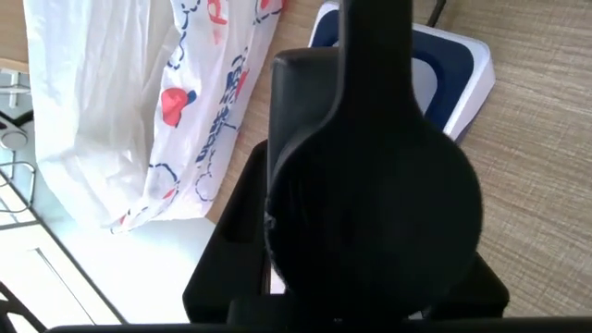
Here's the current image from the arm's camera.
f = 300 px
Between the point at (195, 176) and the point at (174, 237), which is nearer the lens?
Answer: Pretty sure it's the point at (195, 176).
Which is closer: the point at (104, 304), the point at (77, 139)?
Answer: Should be the point at (77, 139).
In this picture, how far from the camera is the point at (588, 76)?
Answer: Around 154 millimeters.
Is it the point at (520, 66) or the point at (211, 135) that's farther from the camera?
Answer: The point at (211, 135) is the farther one.
